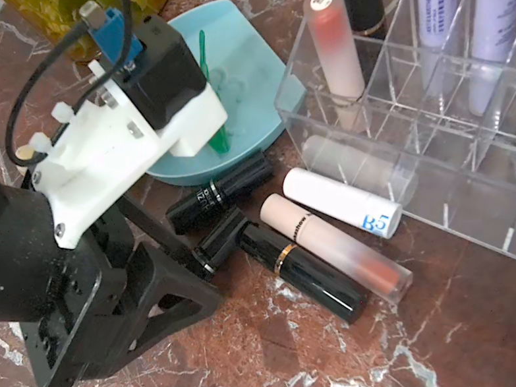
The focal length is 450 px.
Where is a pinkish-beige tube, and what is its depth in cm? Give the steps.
Position in the image: (298, 223)
Edge pixels: (262, 204), (405, 290)
Span in the image = sqrt((405 - 262)**2 + (290 - 204)**2) = 167 px
True span ~ 9.2 cm
Distance = focal length * true span / span in the image = 450 * 9.2 / 167 = 24.8 cm
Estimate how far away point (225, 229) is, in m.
0.276
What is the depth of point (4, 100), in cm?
45.4
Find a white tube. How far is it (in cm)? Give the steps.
Position in the image: (354, 206)
Edge pixels: (285, 179), (398, 223)
Span in the image = sqrt((398 - 285)**2 + (223 - 179)**2) = 121 px
True span ~ 7.0 cm
Distance = focal length * true span / span in the image = 450 * 7.0 / 121 = 26.0 cm
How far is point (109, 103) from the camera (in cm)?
18.9
